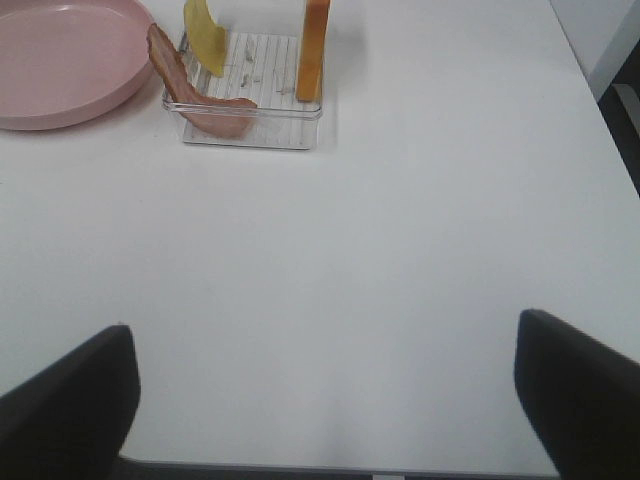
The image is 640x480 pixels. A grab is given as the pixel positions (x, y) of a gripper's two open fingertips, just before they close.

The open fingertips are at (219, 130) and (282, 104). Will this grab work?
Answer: No

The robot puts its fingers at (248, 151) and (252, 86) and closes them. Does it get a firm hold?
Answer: Yes

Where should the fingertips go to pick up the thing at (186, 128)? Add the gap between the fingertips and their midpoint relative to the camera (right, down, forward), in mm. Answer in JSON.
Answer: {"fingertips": [[231, 89], [231, 152]], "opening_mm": 81, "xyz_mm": [-80, -92, 453]}

